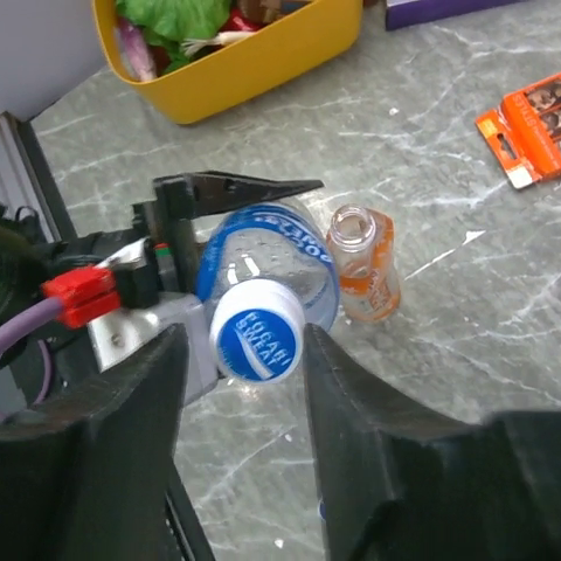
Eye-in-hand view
### Determine if the orange bottle near (365, 267) is positioned left of the end effector.
No

### Straight-line distance, gripper fingertips to the blue-labelled bottle near (275, 251)?
43mm

### what is distance of the blue-and-white cap to the camera
139mm

### How far do I shift left or right to line up with the blue-and-white cap?
Right by 5mm

